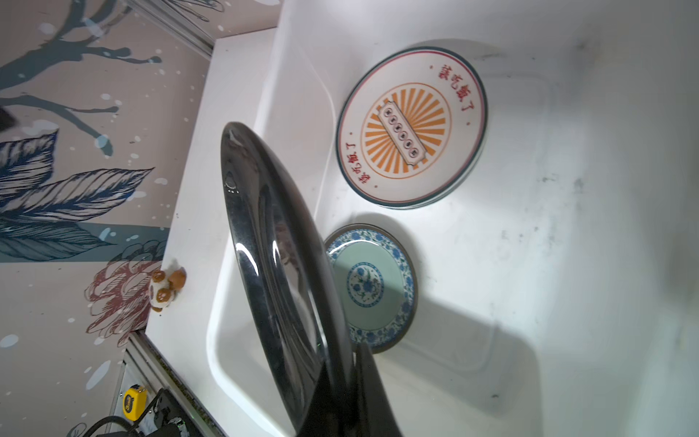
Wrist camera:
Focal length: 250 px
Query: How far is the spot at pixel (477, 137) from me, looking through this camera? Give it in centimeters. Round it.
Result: Approx. 25 cm
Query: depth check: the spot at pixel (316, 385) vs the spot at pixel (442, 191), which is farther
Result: The spot at pixel (442, 191)
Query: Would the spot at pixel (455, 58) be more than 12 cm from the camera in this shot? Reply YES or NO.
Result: YES
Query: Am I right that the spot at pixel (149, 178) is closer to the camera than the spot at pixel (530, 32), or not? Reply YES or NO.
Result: NO
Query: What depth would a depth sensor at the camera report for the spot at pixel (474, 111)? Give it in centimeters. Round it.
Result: Approx. 26 cm
